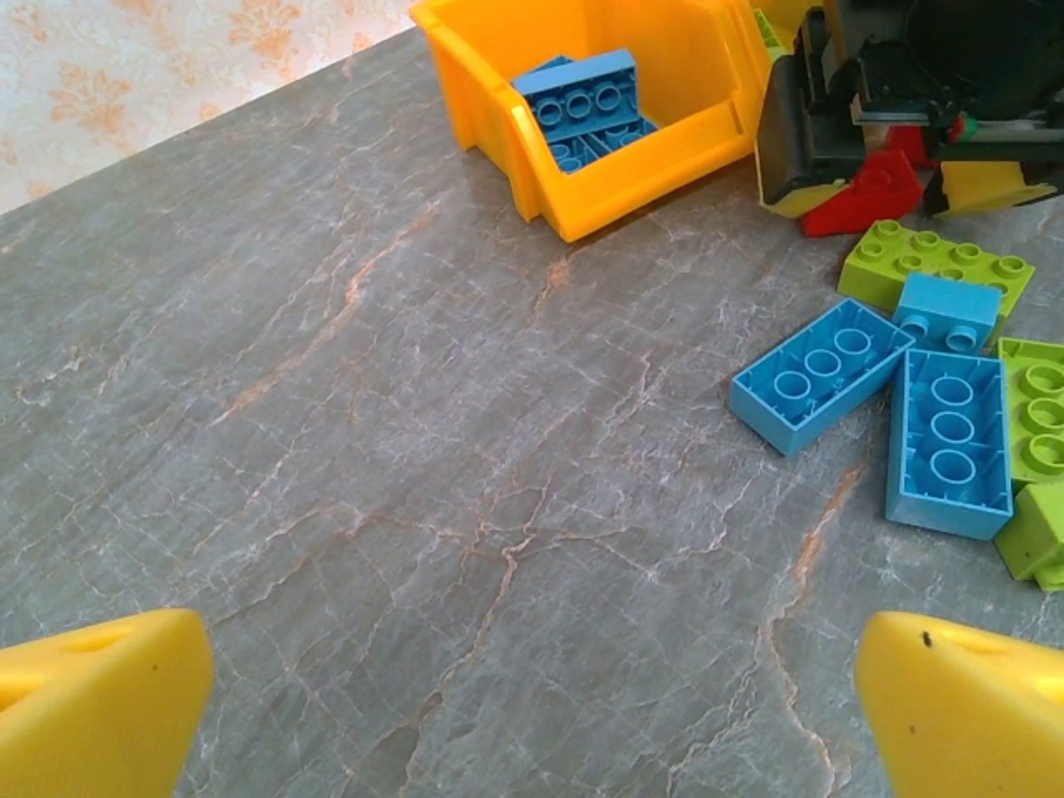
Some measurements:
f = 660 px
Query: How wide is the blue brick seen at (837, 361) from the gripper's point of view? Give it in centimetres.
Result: 3.5 centimetres
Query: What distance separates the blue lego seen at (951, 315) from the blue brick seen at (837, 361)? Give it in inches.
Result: 1.7 inches
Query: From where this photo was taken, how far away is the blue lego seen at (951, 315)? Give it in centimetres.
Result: 23.8 centimetres
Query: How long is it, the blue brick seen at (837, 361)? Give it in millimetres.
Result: 67 millimetres
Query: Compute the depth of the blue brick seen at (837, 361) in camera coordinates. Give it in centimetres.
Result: 24.7 centimetres
